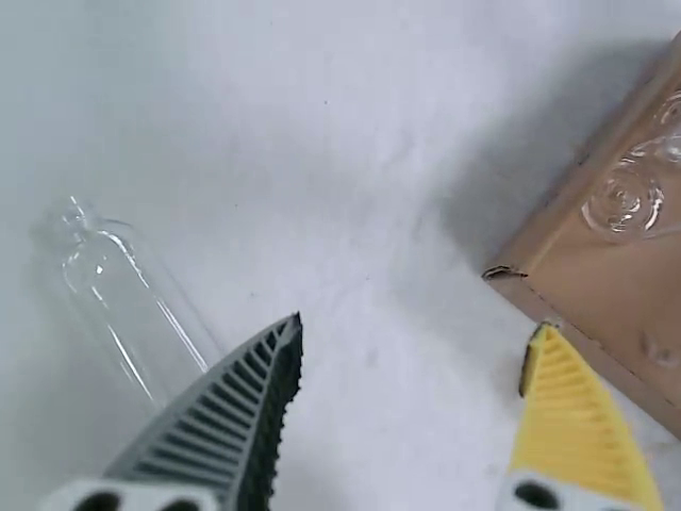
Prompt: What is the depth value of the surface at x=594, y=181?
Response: About 182 millimetres

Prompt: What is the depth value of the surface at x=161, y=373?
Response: About 213 millimetres

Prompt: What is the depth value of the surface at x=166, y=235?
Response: About 212 millimetres

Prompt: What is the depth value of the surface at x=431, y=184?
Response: About 212 millimetres

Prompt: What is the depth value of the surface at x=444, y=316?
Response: About 212 millimetres

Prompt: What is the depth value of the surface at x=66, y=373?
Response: About 213 millimetres

